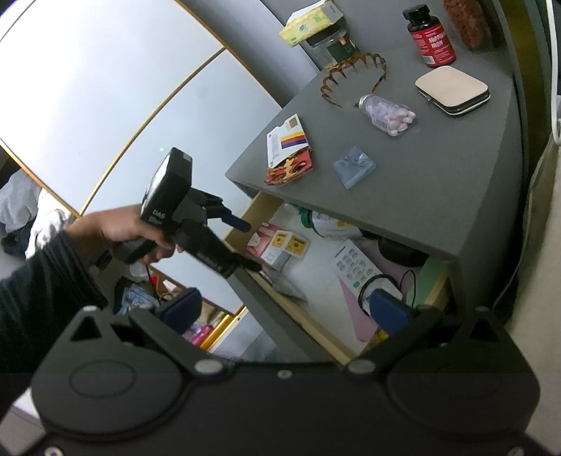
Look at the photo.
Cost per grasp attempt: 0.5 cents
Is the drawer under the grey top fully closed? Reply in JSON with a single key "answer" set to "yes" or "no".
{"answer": "no"}
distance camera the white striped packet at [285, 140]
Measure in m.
approx. 0.401 meters
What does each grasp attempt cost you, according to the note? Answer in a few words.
0.5 cents
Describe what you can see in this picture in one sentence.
A person's hand holds a black gripper device over an open drawer of assorted small items, beneath a grey tabletop with bottles, packets and a hair clip on it.
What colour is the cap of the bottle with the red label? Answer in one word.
Black
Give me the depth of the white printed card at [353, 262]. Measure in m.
approx. 0.347 meters
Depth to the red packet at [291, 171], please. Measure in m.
approx. 0.333 meters
